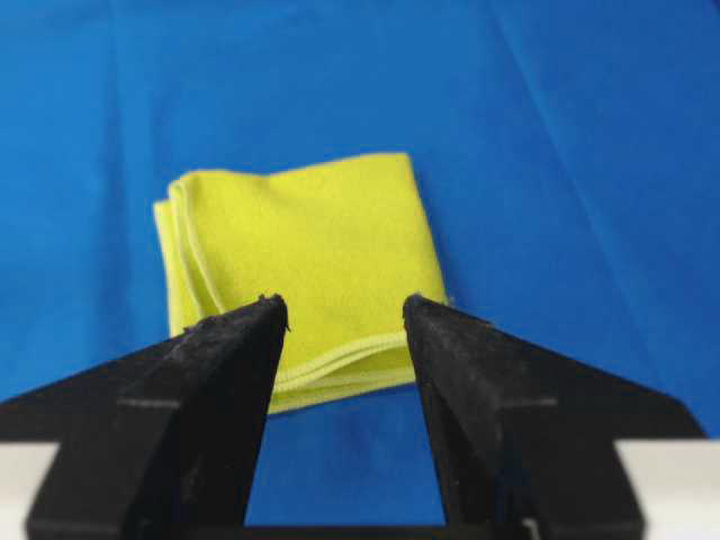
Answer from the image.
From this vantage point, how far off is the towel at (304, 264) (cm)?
40.3 cm
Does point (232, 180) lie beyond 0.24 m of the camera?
Yes
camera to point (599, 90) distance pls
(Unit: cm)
51.0 cm
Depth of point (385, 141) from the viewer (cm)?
48.1 cm
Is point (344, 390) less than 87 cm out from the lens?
Yes
